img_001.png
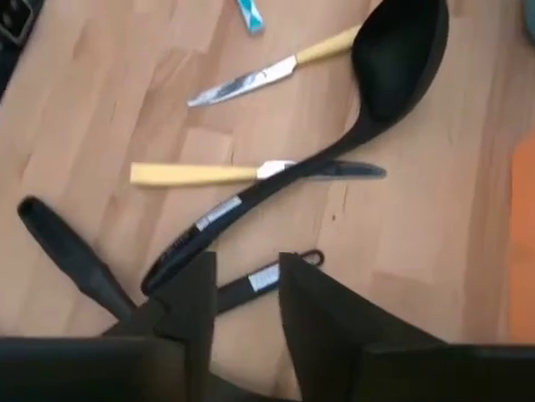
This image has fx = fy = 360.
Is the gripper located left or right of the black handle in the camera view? right
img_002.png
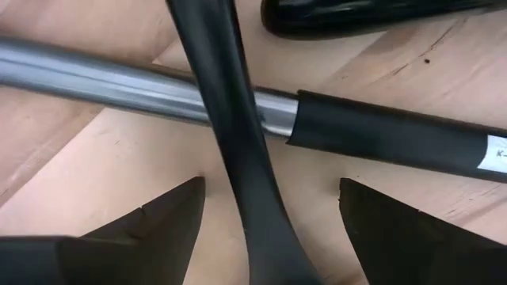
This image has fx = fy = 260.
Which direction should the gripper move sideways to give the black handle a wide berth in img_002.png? left
